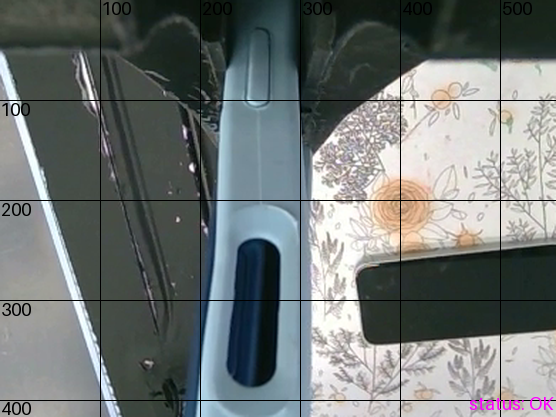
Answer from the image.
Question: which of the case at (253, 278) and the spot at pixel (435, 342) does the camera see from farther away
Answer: the spot at pixel (435, 342)

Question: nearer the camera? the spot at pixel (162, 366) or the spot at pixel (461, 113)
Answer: the spot at pixel (461, 113)

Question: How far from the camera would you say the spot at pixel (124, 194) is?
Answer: 414 millimetres

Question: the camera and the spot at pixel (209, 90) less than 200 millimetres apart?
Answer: yes

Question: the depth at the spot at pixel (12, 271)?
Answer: 453 millimetres

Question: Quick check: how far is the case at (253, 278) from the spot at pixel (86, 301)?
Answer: 420 millimetres

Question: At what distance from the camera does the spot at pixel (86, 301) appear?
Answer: 451 millimetres

